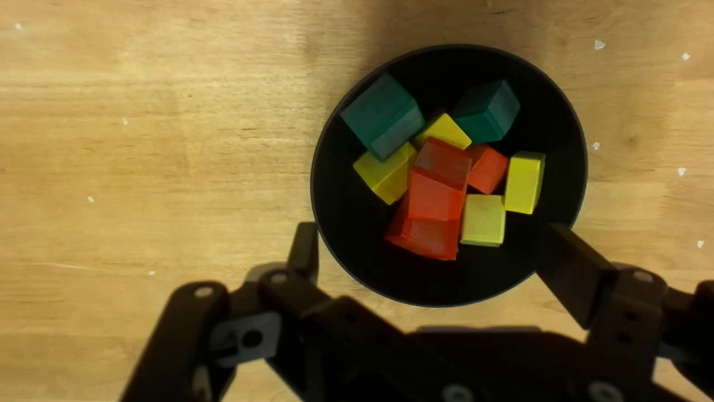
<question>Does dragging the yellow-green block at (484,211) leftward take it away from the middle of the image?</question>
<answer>No.</answer>
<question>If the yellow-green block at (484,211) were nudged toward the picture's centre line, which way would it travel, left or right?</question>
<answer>Left.</answer>
